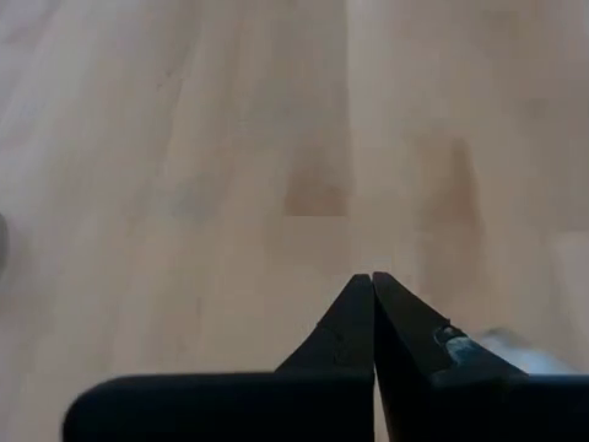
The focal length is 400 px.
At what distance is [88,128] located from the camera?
32.9 cm

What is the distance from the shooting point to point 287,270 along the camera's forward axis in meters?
0.26

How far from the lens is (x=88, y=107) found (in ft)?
1.12

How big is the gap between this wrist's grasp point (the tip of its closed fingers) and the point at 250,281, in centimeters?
15.6

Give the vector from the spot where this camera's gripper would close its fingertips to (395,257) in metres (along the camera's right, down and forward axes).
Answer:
(0.045, 0.003, 0.147)

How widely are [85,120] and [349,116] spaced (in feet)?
0.69

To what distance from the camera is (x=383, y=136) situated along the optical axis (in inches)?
12.03

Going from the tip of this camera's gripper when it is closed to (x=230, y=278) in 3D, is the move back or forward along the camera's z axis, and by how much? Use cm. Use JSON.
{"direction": "forward", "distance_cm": 15.0}

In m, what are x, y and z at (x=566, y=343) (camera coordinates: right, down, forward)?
(0.161, 0.073, 0.218)

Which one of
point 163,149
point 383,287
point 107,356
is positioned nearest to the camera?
point 383,287

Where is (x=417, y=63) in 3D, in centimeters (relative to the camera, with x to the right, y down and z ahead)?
(10.9, -14.0, 34.3)

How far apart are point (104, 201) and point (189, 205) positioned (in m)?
0.06

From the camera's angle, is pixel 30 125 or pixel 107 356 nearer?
pixel 107 356

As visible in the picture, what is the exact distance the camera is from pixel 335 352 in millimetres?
64

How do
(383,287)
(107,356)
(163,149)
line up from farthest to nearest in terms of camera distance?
1. (163,149)
2. (107,356)
3. (383,287)

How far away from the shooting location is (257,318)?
9.55 inches

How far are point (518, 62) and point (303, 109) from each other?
0.655 ft

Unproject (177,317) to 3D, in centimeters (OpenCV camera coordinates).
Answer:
(-7.0, 5.8, 24.8)

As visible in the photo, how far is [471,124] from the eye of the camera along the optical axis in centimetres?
30.6

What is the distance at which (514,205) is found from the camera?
26.6 cm

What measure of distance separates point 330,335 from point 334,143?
25.1 cm

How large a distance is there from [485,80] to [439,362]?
0.34m

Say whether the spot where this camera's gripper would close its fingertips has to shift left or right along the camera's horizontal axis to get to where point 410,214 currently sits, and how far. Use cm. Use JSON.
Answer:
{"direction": "right", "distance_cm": 5.9}

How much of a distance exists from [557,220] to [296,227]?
182 mm

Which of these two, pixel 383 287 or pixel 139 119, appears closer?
pixel 383 287

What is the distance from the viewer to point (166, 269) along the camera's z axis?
26.4 cm

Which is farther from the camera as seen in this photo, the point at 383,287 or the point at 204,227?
the point at 204,227
